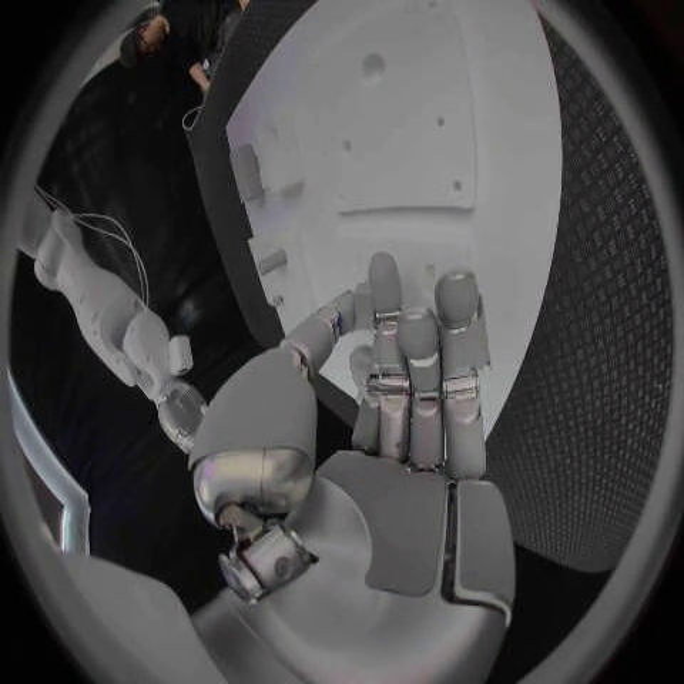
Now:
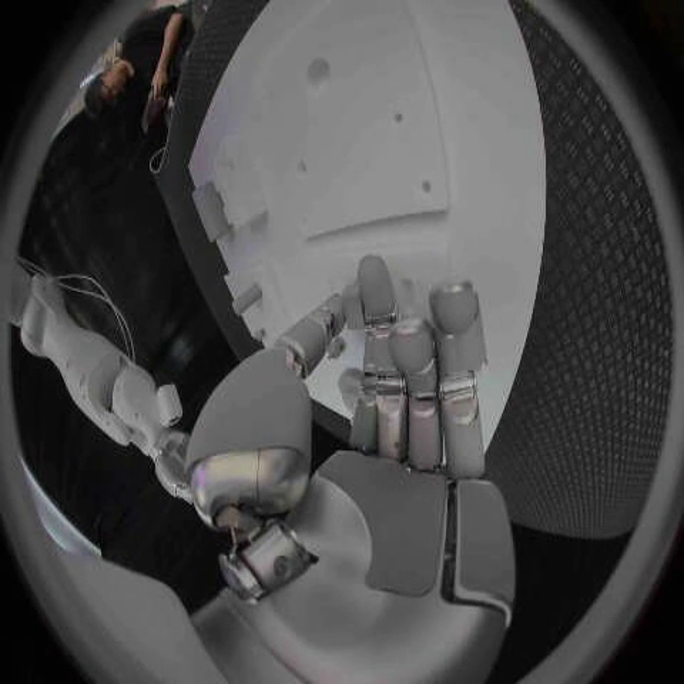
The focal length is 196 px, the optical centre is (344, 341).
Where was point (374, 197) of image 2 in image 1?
[409, 186]
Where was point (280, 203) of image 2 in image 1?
[318, 176]
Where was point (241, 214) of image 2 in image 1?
[276, 181]
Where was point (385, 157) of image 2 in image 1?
[423, 153]
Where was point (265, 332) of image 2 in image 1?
[284, 299]
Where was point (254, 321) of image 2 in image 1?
[274, 286]
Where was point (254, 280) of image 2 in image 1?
[281, 245]
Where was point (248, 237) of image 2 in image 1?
[280, 203]
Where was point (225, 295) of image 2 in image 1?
[247, 258]
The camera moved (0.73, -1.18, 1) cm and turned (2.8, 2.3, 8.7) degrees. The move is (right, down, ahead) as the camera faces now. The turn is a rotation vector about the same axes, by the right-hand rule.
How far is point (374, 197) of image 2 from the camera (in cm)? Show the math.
Same point in image 1: (409, 186)
Lens distortion: too large to triangulate
Depth ≈ 9.8 cm
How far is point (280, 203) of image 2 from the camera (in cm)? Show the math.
Same point in image 1: (318, 176)
Lens distortion: too large to triangulate
Depth ≈ 14.2 cm
